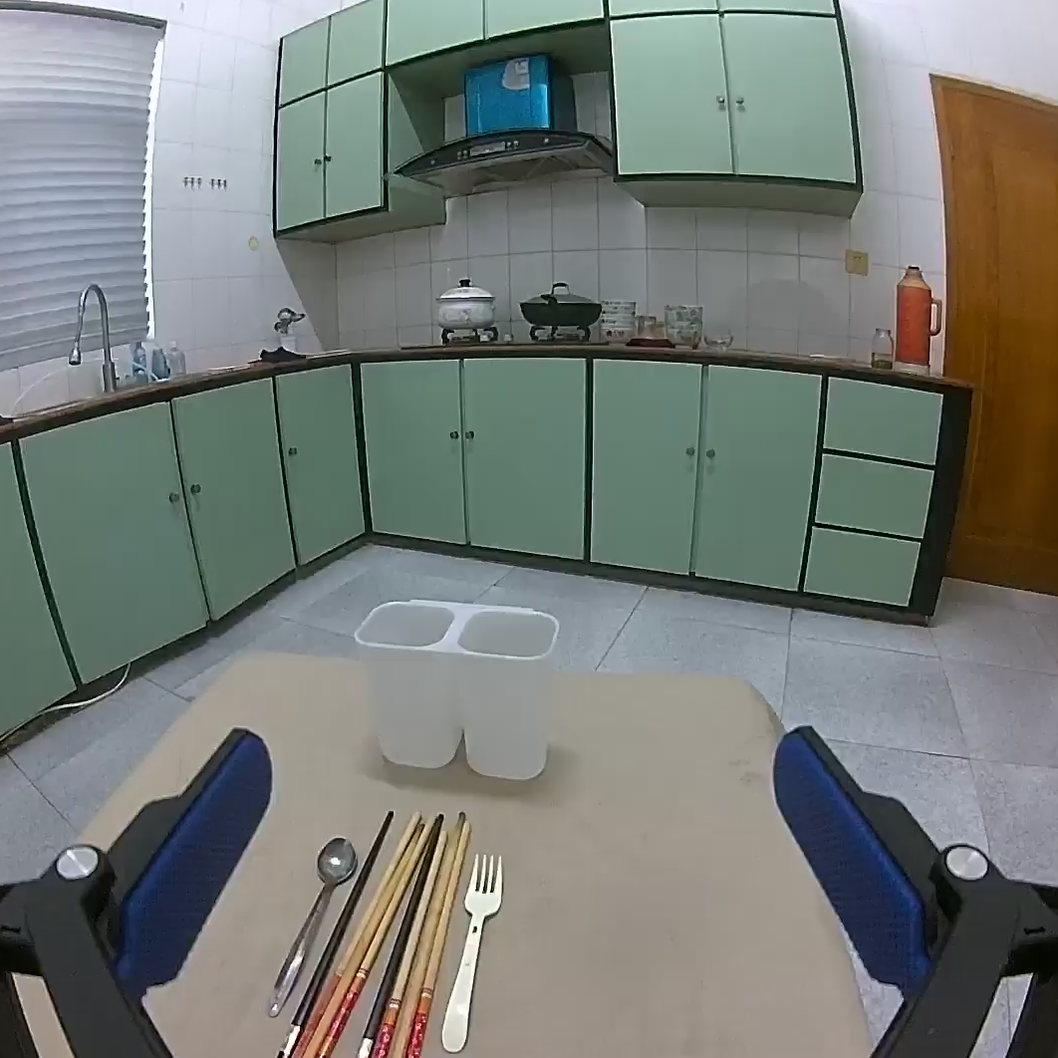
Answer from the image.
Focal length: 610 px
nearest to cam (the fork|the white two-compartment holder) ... fork
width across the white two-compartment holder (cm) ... 13.9
